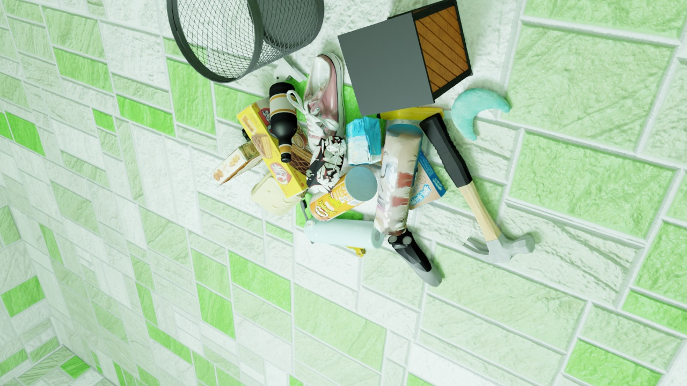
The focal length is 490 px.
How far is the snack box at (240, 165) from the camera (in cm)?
121.3
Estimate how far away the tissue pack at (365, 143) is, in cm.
100.6
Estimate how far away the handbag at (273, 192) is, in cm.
125.3
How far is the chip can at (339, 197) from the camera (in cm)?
110.4
